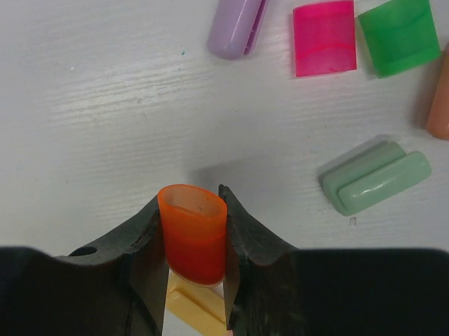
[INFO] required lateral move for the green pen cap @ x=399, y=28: Right.
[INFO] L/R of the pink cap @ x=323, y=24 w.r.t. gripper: Right.
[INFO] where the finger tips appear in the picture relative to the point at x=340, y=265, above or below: Above.
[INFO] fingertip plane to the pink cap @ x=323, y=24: 47 millimetres.
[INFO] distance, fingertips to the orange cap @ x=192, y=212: 42 millimetres.
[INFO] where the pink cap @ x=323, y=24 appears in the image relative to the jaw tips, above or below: Above.
